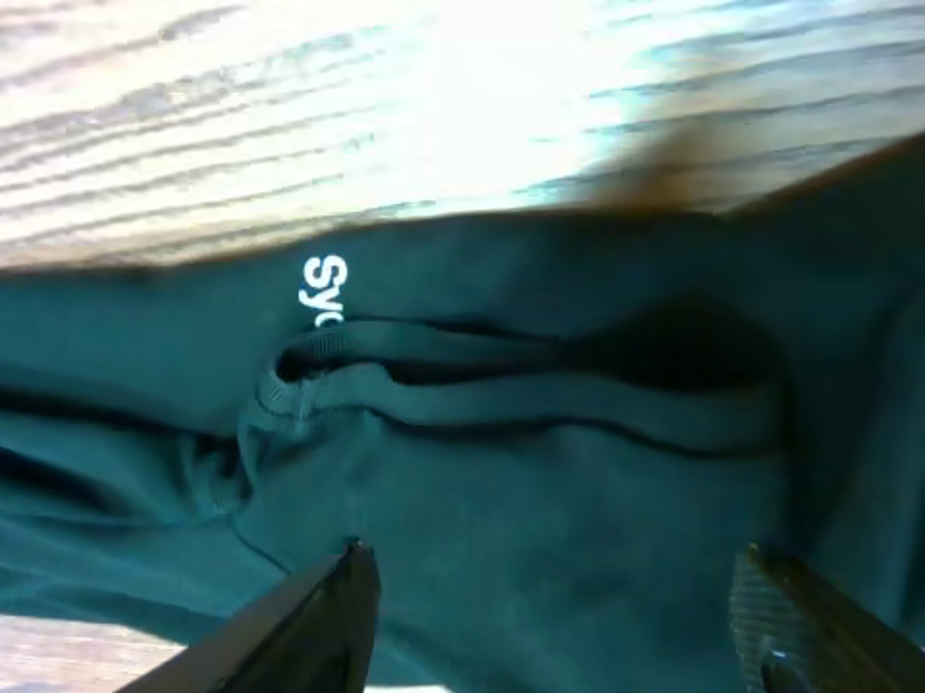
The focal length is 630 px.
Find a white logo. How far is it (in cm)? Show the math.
Location: (324, 272)
Endpoints: (318, 326), (327, 257)
Apparent span = sqrt((327 - 318)^2 + (326 - 257)^2) = 70 px
Physical span: about 2.1 cm
Depth = focal length * physical span / apparent span = 630 * 2.1 / 70 = 18.9 cm
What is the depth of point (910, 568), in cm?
18.0
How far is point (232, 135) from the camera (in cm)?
17.4
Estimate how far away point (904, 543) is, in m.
0.17
